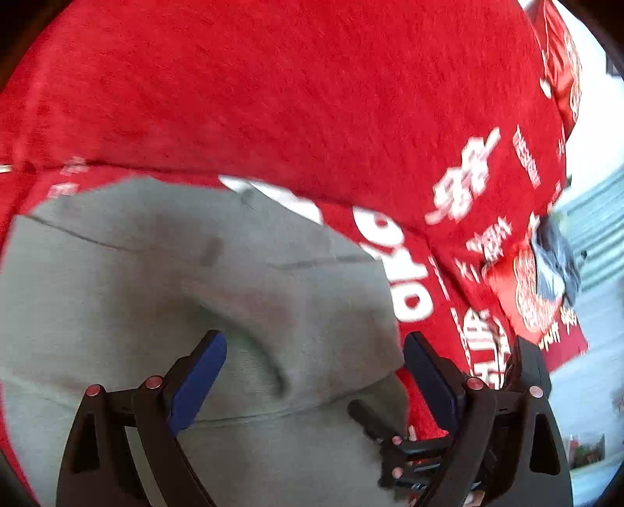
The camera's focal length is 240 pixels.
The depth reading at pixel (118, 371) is 0.115 m.
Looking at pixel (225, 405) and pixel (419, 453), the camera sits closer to pixel (419, 453).
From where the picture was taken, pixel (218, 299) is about 0.185 m away.
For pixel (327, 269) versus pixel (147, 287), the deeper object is pixel (327, 269).
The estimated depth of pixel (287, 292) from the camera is 0.221 m.
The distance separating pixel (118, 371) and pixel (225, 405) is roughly 0.083 m.
